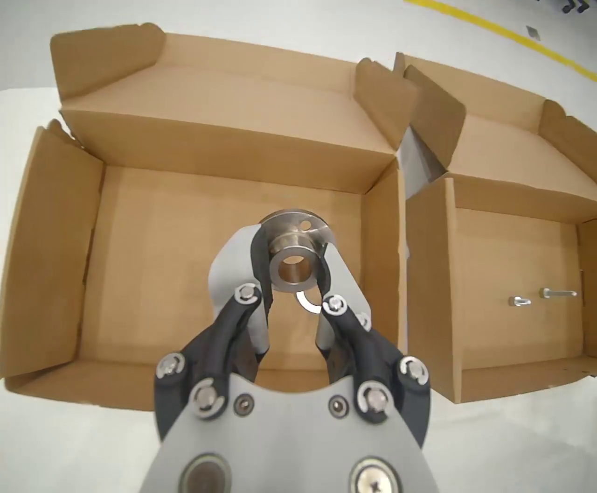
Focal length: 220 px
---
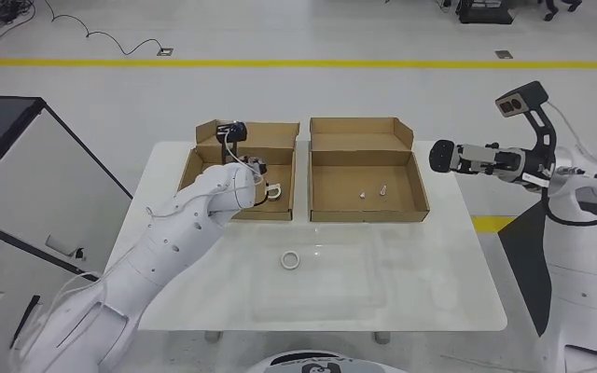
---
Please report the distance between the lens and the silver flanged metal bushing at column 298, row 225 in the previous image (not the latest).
12.8 centimetres

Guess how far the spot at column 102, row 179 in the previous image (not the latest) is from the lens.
22.9 centimetres

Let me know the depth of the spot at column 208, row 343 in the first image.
7.2 centimetres

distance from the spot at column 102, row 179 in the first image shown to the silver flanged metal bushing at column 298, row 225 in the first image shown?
23.9 centimetres

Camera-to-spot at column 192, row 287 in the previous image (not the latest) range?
23.0 centimetres

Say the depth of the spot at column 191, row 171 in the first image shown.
24.4 centimetres

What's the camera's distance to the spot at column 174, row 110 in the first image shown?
19.9 centimetres

